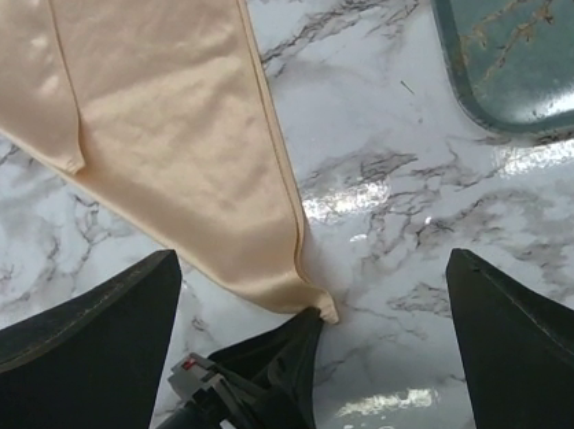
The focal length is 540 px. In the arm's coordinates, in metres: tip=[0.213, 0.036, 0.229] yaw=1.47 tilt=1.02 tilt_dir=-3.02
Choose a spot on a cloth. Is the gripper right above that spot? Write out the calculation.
Cloth: pixel (99, 44)
Spot straight below the gripper: (434, 256)
Offset right in the image ≈ -0.276 m
Offset up in the image ≈ 0.179 m
Image right, in the arm's axes = (cos(yaw), sin(yaw)) = (cos(1.47), sin(1.47)) = (0.101, 0.995)
Image up, in the arm's axes = (-sin(yaw), cos(yaw)) = (-0.995, 0.101)
Move = offset right * image right + offset up * image up = -0.276 * (0.101, 0.995) + 0.179 * (-0.995, 0.101) = (-0.206, -0.257) m
Goal = tip + move = (0.213, 0.036) + (-0.206, -0.257) = (0.007, -0.221) m
Distance to move = sqrt((-0.206)^2 + (-0.257)^2) = 0.329 m
Lined up (within 0.02 m)? 0.329 >= 0.02, so no
